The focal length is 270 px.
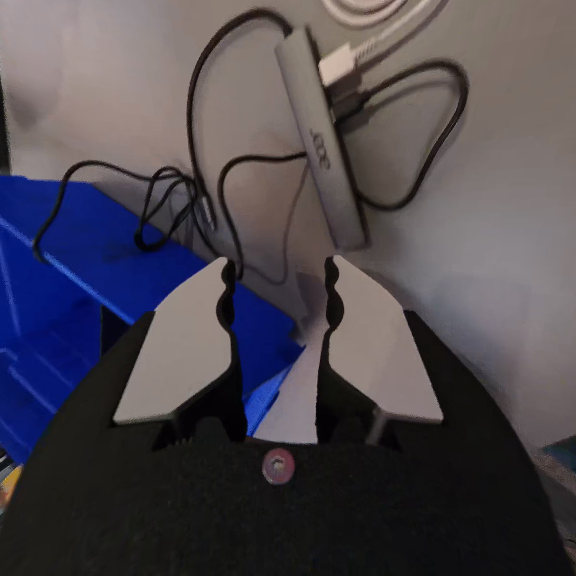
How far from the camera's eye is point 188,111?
192 millimetres

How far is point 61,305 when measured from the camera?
1.101ft

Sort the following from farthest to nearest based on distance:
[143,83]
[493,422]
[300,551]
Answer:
[143,83], [493,422], [300,551]

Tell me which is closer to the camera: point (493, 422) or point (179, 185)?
point (493, 422)

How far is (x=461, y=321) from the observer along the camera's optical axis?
0.571 ft

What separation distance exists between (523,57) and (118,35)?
266 millimetres

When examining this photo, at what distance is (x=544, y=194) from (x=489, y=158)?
0.03 metres

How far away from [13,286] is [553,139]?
44.3 cm

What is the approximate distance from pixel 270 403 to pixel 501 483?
0.653 ft

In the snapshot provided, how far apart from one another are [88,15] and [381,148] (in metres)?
0.26

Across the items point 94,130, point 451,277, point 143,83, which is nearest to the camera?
point 451,277

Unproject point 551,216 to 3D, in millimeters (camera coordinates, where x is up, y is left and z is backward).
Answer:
(36, -133, -136)

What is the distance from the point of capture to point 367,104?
150 mm

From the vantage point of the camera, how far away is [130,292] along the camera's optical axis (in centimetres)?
17.0

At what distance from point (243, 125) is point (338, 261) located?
13.3 centimetres

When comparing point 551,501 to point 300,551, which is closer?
point 300,551

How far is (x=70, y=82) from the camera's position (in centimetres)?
23.5

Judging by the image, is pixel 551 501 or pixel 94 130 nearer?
pixel 94 130

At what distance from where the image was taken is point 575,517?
0.85m

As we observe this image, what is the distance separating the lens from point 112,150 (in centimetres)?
24.5

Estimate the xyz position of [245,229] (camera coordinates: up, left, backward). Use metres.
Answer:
(0.048, 0.035, -0.217)

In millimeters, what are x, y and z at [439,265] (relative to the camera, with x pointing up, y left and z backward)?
(14, -93, -167)

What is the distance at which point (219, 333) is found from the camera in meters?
0.08
